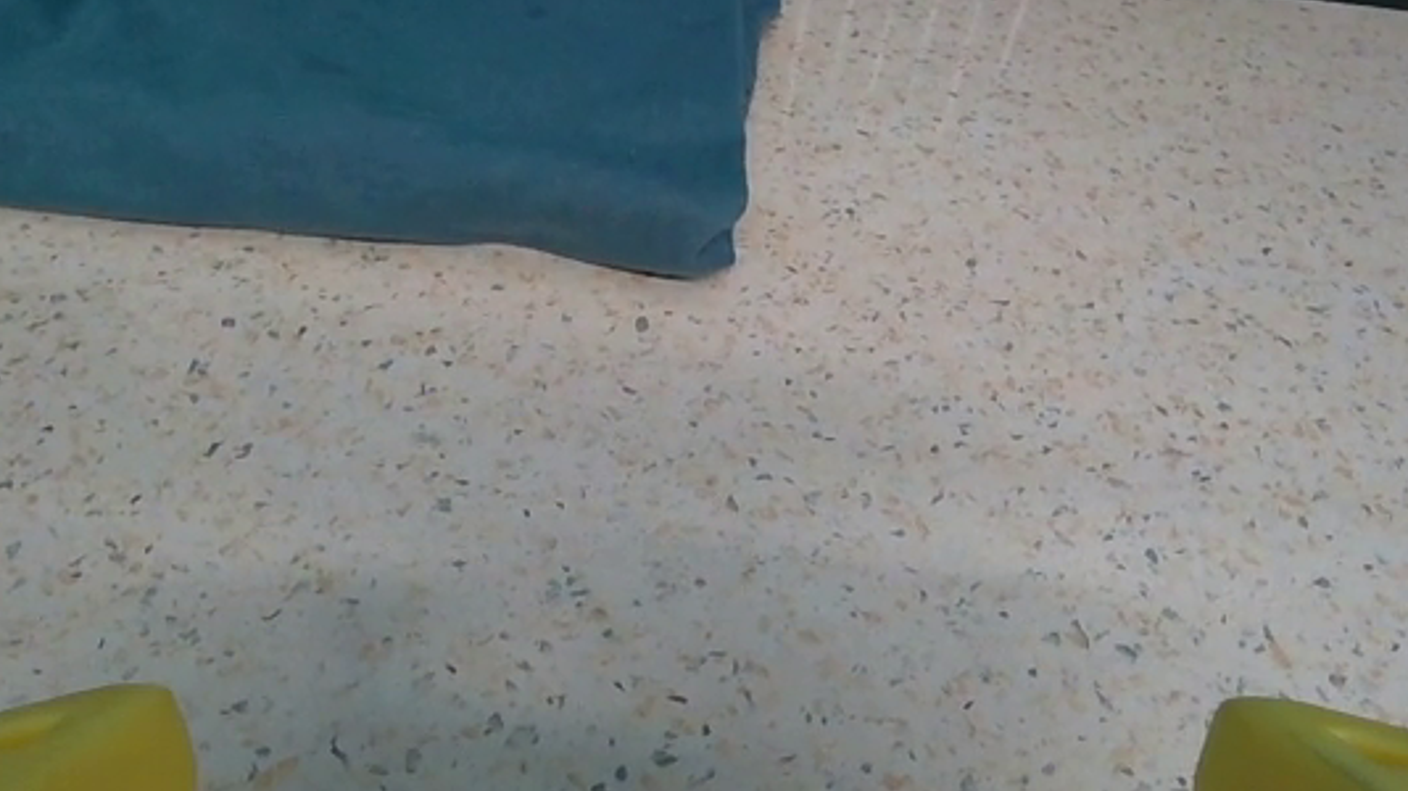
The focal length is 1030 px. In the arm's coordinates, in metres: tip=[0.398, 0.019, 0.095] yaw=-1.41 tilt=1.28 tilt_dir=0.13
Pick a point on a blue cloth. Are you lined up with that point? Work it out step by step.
Blue cloth: pixel (336, 30)
Where the gripper would land if lowered vertically: below the picture
Offset right in the picture ≈ -0.100 m
Offset up in the picture ≈ 0.238 m
Picture right, in the arm's axes = (cos(yaw), sin(yaw)) = (cos(-1.41), sin(-1.41)) = (0.160, -0.987)
Picture up, in the arm's axes = (-sin(yaw), cos(yaw)) = (0.987, 0.160)
Move = offset right × picture right + offset up × picture up = -0.100 × (0.160, -0.987) + 0.238 × (0.987, 0.160) = (0.219, 0.137) m
Goal = tip + move = (0.398, 0.019) + (0.219, 0.137) = (0.617, 0.156) m
Length of the move = √(0.219² + 0.137²) = 0.258 m
Lined up (within 0.02 m)? 0.258 ≥ 0.02, so no
